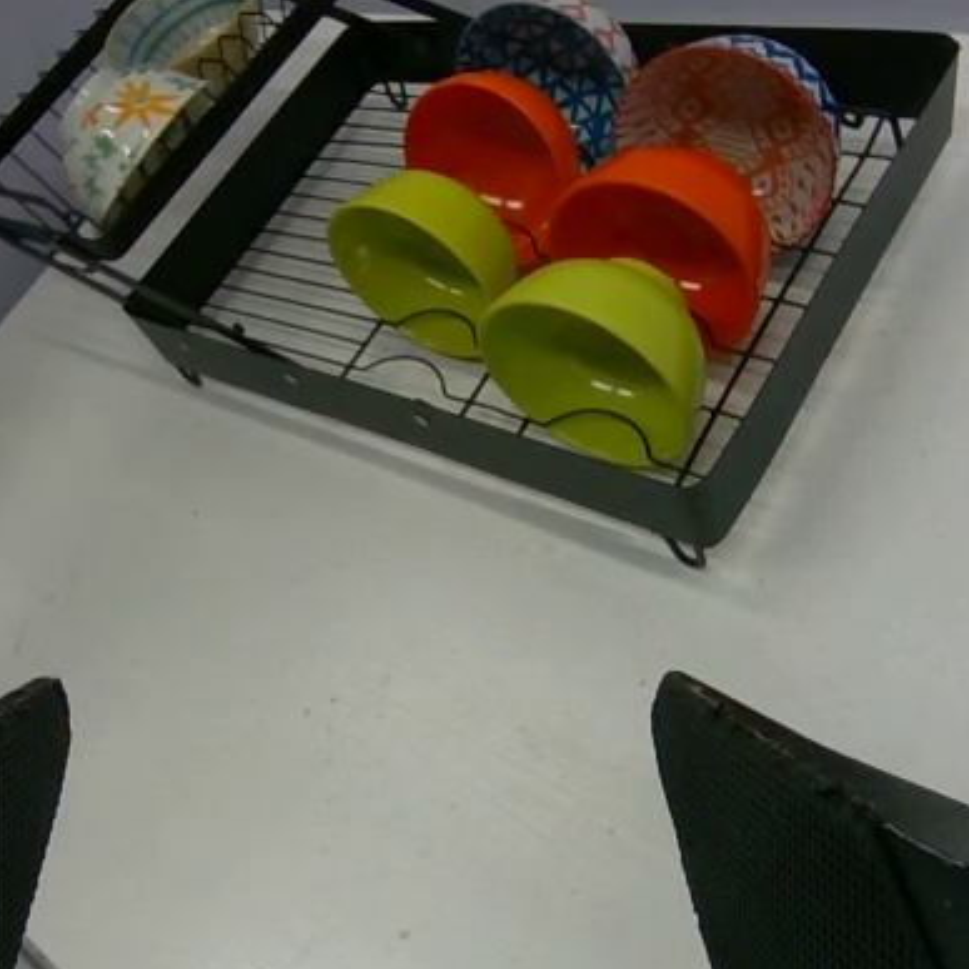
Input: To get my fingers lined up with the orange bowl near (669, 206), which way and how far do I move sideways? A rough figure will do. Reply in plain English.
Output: 0.13 meters to the right, more or less.
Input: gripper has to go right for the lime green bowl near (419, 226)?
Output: yes
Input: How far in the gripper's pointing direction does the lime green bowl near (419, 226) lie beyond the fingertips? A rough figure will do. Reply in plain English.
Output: The lime green bowl near (419, 226) is 0.35 meters ahead.
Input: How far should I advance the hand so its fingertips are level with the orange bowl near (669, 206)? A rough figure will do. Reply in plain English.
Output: 0.32 meters ahead.
